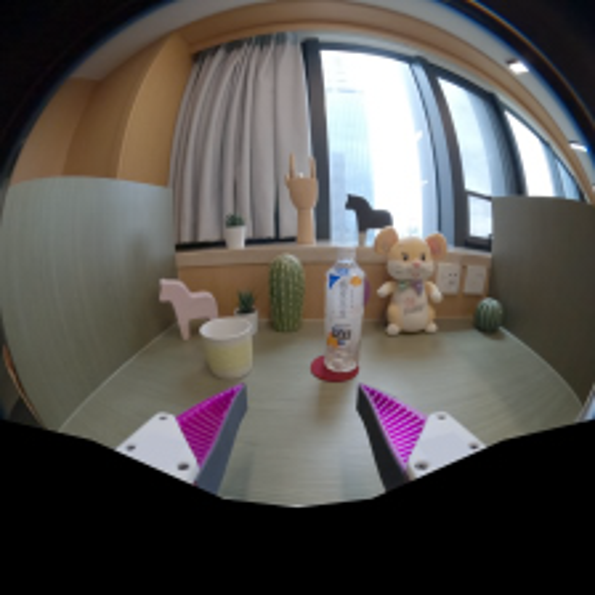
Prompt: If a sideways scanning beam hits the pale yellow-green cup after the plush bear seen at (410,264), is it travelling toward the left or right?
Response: Left

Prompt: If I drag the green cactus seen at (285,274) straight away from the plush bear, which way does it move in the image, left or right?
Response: Left

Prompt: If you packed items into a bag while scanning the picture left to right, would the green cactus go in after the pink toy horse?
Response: Yes

